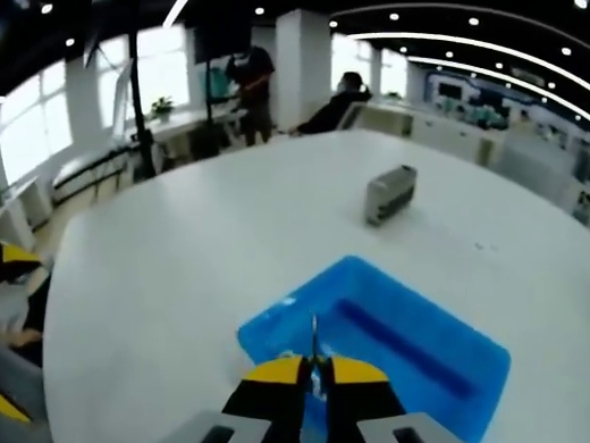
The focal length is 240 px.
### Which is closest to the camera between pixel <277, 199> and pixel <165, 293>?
Pixel <165, 293>.

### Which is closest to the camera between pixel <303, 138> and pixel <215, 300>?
Pixel <215, 300>.

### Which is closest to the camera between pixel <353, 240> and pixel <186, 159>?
Pixel <353, 240>.

